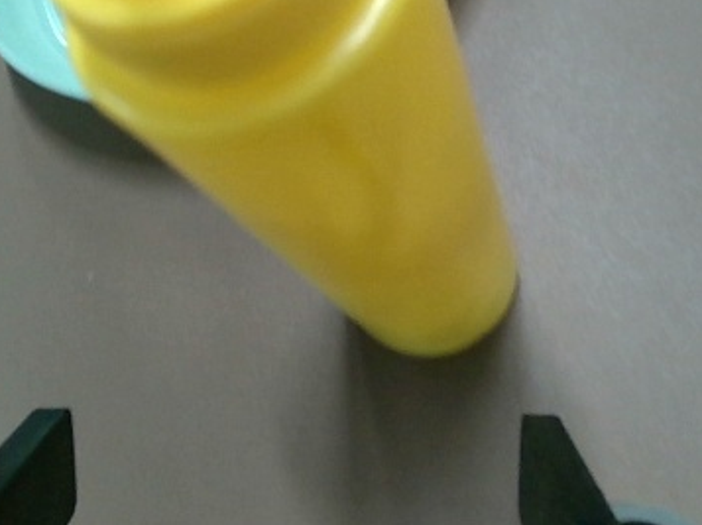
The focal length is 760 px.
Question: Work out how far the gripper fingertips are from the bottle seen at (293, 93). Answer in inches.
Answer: Close to 4.1 inches.

